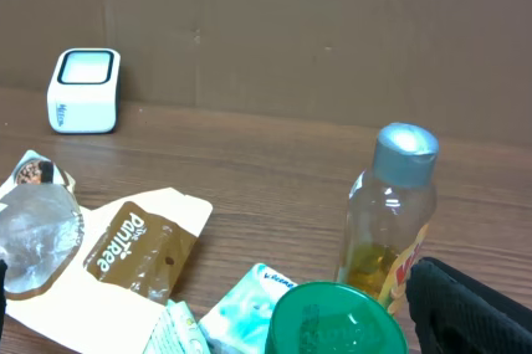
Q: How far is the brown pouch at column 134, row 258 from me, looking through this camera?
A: 11.3 in
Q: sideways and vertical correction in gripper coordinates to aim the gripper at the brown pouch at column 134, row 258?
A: 2.3 in left and 5.2 in down
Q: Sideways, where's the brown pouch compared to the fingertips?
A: 2.3 in left
